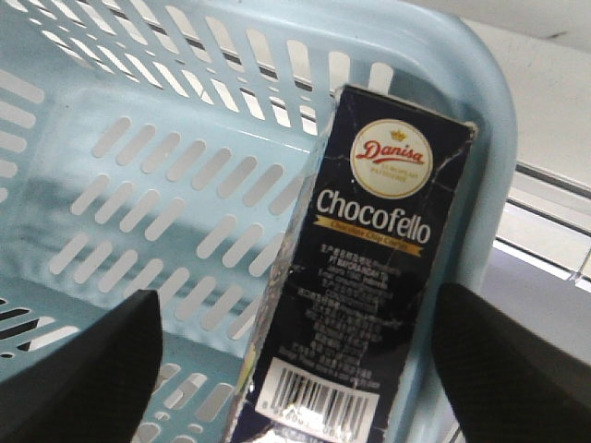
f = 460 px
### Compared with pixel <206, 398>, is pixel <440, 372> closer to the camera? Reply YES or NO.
YES.

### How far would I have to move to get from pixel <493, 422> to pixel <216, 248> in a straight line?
23.8 centimeters.

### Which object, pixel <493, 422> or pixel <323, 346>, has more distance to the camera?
Pixel <323, 346>.

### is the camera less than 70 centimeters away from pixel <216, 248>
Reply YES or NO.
YES.

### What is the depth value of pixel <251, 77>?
21.3 centimeters.

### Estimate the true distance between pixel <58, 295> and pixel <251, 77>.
19.7 centimeters.

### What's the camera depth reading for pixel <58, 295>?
29.9 centimeters.

